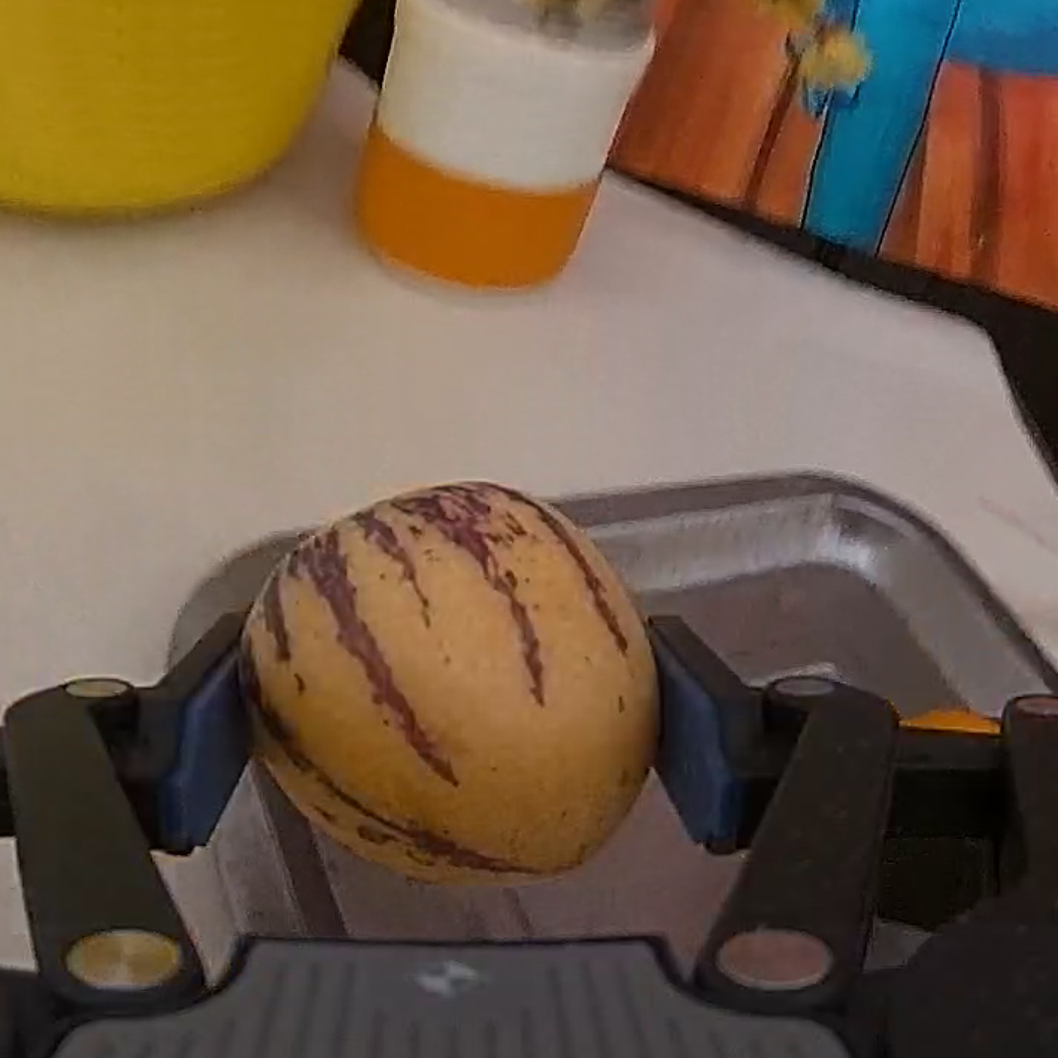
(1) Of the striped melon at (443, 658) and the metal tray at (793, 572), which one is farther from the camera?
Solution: the metal tray
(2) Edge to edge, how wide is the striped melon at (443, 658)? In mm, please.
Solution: ~47 millimetres
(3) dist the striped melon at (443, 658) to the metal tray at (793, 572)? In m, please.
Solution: ~0.18 metres
